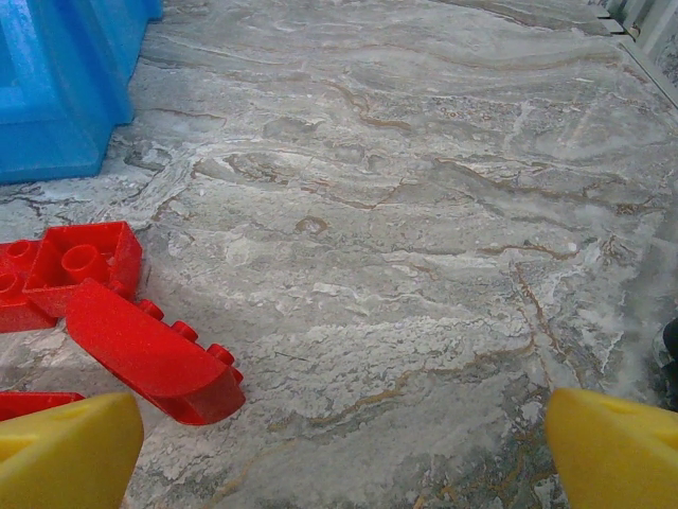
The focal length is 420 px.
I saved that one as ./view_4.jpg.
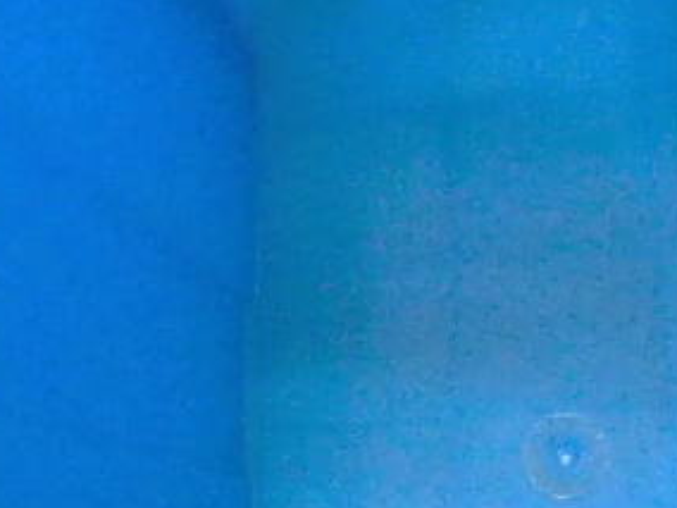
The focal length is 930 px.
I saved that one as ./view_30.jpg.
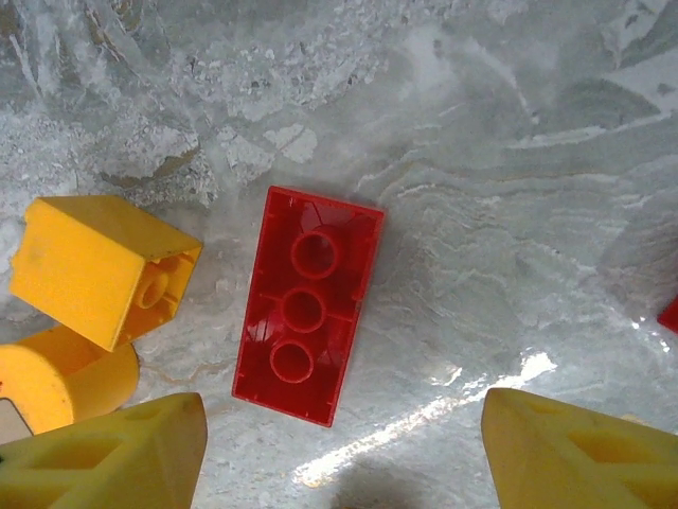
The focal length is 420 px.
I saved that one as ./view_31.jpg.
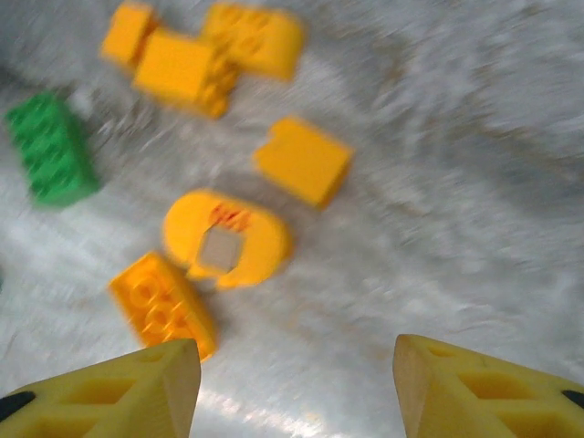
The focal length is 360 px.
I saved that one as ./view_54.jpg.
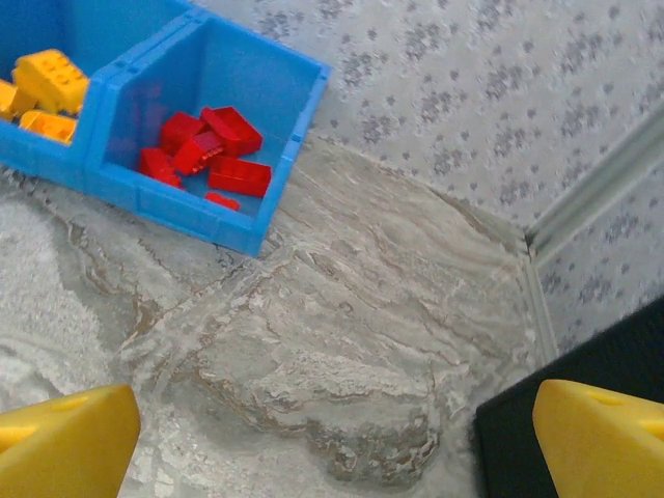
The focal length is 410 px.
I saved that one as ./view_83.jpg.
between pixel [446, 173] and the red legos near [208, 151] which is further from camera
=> Of pixel [446, 173] and the red legos near [208, 151], the camera is farther from pixel [446, 173].
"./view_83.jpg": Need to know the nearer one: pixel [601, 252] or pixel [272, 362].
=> In the depth comparison of pixel [601, 252] and pixel [272, 362], the closer one is pixel [272, 362].
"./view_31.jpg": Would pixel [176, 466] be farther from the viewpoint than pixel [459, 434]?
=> no
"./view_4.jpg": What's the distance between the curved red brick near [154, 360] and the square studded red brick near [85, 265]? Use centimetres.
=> Measured point to point, the curved red brick near [154, 360] and the square studded red brick near [85, 265] are 6.6 cm apart.
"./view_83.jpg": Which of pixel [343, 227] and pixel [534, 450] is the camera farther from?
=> Looking at pixel [343, 227] and pixel [534, 450], the one further back is pixel [343, 227].
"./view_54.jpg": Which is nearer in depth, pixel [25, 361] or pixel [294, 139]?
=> Of pixel [25, 361] and pixel [294, 139], the camera is closer to pixel [294, 139].
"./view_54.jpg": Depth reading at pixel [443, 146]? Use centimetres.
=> Pixel [443, 146] is at a depth of 19.7 cm.
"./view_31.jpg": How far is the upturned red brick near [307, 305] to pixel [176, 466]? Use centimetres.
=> The 3D distance between the upturned red brick near [307, 305] and pixel [176, 466] comes to 5.5 cm.
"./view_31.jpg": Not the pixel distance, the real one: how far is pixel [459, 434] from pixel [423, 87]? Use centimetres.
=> From pixel [459, 434] to pixel [423, 87] it is 11.0 cm.
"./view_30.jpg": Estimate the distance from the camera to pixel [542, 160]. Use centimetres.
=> The distance from the camera to pixel [542, 160] comes out to 19.4 cm.
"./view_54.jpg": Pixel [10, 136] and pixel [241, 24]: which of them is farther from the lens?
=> Checking pixel [10, 136] against pixel [241, 24], the farther from the camera turns out to be pixel [10, 136].
